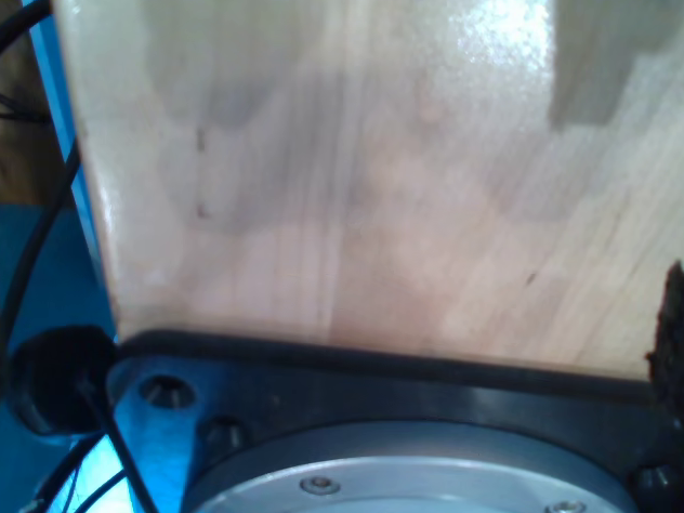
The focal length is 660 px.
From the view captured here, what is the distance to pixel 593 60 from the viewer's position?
0.296ft

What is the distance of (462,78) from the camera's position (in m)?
0.093

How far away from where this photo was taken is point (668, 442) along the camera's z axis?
0.142 meters

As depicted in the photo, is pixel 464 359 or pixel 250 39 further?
pixel 464 359

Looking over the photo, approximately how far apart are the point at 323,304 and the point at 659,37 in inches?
2.76

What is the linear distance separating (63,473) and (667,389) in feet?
0.597

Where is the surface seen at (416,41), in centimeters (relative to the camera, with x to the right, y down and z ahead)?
(1.0, -2.9, 9.0)

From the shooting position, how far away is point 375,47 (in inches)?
3.57

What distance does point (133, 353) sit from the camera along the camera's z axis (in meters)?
0.132

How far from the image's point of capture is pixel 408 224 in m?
0.111

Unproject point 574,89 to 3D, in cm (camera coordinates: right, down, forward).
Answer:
(3.2, -2.3, 9.3)

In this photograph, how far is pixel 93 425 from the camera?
0.475 feet

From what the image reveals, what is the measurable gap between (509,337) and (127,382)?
7.8 centimetres

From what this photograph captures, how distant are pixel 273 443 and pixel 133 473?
0.030 meters

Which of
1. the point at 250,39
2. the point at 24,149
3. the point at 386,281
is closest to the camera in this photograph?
the point at 250,39

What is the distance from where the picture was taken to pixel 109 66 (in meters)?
0.095

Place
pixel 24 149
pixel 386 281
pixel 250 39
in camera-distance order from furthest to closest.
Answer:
pixel 24 149 → pixel 386 281 → pixel 250 39

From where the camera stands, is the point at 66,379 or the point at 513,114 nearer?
the point at 513,114

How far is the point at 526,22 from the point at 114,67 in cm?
5.7

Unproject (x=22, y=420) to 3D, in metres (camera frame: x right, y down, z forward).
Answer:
(-0.067, 0.034, 0.139)

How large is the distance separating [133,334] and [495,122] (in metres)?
0.082

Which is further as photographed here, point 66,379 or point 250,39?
point 66,379

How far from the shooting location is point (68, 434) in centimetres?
14.2
